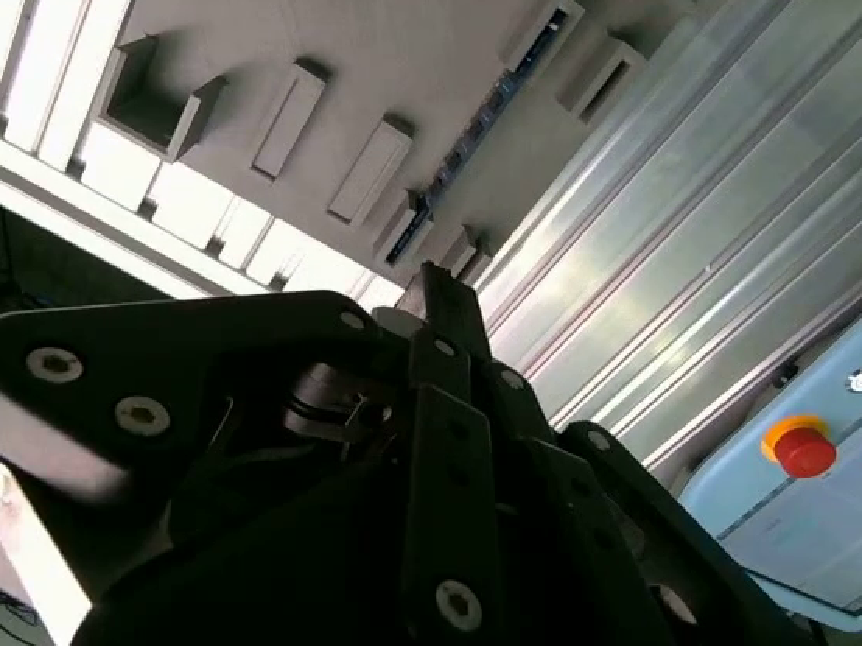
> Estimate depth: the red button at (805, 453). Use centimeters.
34.4 cm
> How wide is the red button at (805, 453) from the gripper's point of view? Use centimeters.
3.0 cm
